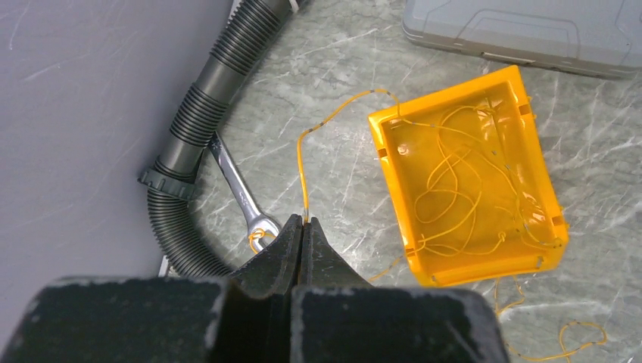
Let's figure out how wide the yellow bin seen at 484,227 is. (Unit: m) A gripper closing on the yellow bin seen at 484,227 needs an opening of about 0.12 m.
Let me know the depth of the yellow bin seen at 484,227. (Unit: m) Along the camera's viewing axis, the yellow bin seen at 484,227 is 0.33 m out.
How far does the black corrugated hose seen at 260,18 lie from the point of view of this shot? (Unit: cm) Looking through the camera, the black corrugated hose seen at 260,18 is about 34 cm away.
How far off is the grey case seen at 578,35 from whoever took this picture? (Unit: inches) Along the camera's viewing axis, the grey case seen at 578,35 is 10 in out.
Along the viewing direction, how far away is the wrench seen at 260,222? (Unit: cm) The wrench seen at 260,222 sits 40 cm from the camera.
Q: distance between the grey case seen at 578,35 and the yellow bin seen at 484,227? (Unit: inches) The distance of the grey case seen at 578,35 from the yellow bin seen at 484,227 is about 7 in.
